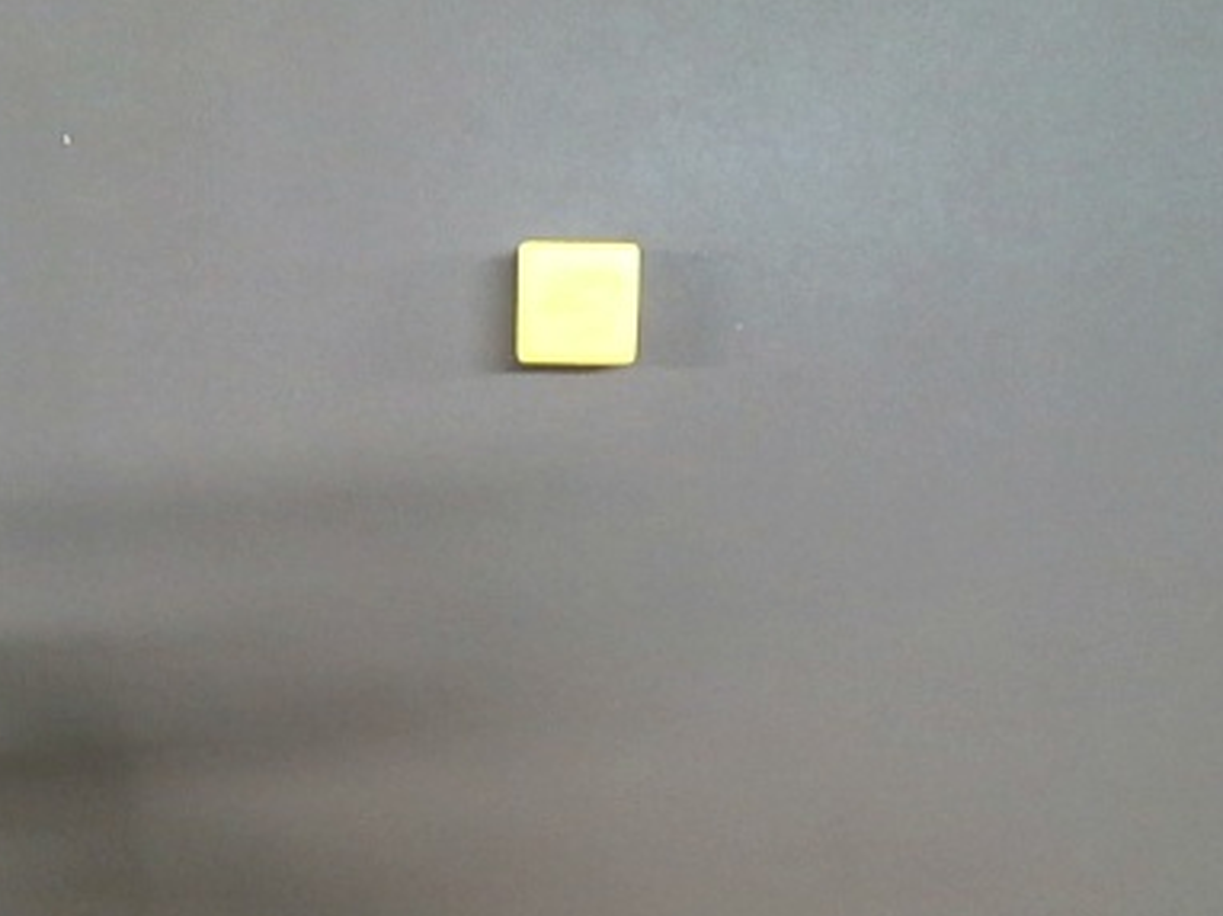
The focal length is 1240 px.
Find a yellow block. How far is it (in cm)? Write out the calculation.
Location: (581, 286)
Edge pixels: (577, 241), (577, 366)
Apparent size = 366 − 241 = 125 px
True size ≈ 5.1 cm
Depth = focal length × true size ÷ apparent size = 1240 × 5.1 ÷ 125 = 50.6 cm
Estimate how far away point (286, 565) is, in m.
0.597
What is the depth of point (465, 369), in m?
0.574
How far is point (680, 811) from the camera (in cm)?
62.4
